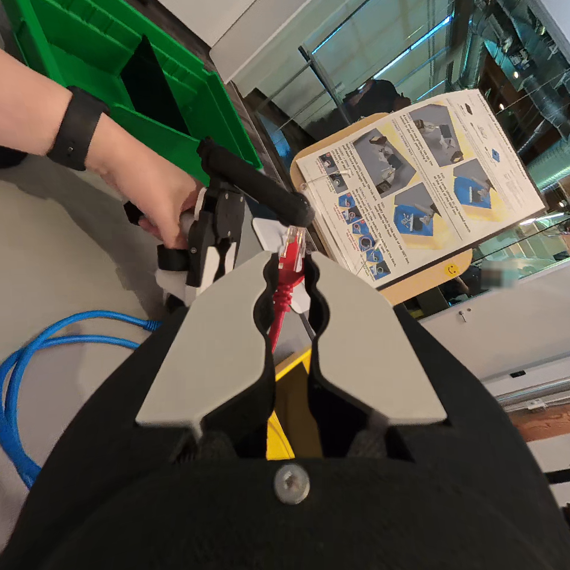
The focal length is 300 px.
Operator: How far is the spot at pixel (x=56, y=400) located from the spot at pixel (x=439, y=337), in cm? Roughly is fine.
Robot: 428 cm
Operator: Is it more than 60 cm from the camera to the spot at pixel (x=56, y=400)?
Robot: No
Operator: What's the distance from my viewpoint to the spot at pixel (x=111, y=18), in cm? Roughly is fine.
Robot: 40 cm
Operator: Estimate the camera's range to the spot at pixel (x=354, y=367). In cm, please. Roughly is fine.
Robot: 8 cm
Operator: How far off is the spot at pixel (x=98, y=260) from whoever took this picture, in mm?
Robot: 324 mm
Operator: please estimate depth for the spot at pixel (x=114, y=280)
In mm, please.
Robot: 329 mm
